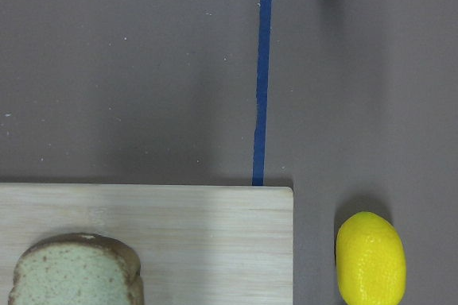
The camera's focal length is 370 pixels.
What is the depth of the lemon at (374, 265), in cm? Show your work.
Actual size ≈ 5.3 cm
Edges: (336, 265), (405, 265)
Apparent size = 405 − 336 = 69 px
Depth = focal length × actual size / apparent size = 370 × 5.3 / 69 = 28.4 cm
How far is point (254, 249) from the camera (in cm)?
32.0
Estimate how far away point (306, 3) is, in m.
0.323
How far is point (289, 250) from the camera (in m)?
0.318
